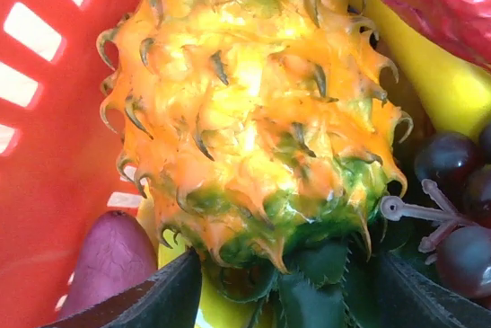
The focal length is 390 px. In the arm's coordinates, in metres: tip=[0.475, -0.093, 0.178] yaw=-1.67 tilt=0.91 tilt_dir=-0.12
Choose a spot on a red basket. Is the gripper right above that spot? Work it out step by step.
Red basket: at (12, 147)
Going straight down, the gripper lands at: (288, 259)
Error right in the picture ≈ -0.086 m
Error up in the picture ≈ 0.037 m
Picture right, in the arm's axes = (cos(yaw), sin(yaw)) = (cos(-1.67), sin(-1.67)) = (-0.099, -0.995)
Picture up, in the arm's axes = (-sin(yaw), cos(yaw)) = (0.995, -0.099)
Move = error right × picture right + error up × picture up = -0.086 × (-0.099, -0.995) + 0.037 × (0.995, -0.099) = (0.045, 0.082) m
Goal = tip + move = (0.475, -0.093) + (0.045, 0.082) = (0.520, -0.011) m
Distance to move = √(0.045² + 0.082²) = 0.094 m
Lined up (within 0.02 m)? 0.094 ≥ 0.02, so no
